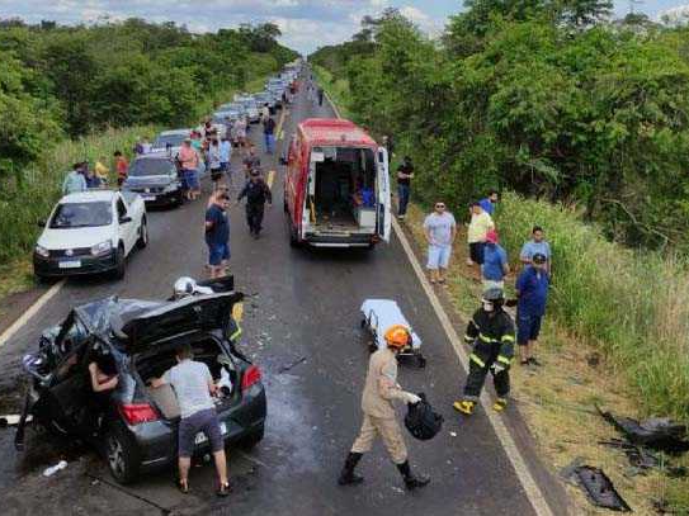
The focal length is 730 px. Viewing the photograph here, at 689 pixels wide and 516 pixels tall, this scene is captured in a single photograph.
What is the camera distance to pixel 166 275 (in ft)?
45.7

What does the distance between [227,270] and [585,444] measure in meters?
8.00

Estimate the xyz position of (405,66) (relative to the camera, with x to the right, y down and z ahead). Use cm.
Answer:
(199, -631, 2427)

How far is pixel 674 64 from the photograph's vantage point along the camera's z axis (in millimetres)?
16638

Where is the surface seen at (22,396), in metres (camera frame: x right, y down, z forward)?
(-3.92, 1.68, 8.76)

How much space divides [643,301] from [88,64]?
36.9 m

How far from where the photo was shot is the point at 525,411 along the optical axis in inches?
347

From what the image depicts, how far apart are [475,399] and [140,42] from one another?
67121mm

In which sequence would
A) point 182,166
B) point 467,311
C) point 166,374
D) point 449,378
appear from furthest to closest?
point 182,166 → point 467,311 → point 449,378 → point 166,374

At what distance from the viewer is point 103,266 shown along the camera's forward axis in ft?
43.1

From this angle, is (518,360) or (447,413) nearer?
(447,413)

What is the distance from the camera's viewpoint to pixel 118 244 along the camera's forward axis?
13483 millimetres

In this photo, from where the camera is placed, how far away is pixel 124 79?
39.7 meters

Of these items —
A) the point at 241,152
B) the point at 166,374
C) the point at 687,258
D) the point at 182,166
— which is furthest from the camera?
the point at 241,152

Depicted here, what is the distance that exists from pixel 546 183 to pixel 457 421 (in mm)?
10998

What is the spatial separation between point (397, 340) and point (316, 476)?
176 cm

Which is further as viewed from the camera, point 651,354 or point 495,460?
point 651,354

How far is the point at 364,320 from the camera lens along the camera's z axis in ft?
36.8

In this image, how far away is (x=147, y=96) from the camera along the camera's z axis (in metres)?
40.1

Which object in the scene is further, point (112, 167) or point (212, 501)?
point (112, 167)

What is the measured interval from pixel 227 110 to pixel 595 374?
35786 millimetres

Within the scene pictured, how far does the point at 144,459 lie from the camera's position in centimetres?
656

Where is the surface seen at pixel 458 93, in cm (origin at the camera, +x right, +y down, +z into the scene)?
(307, -445, 1997)
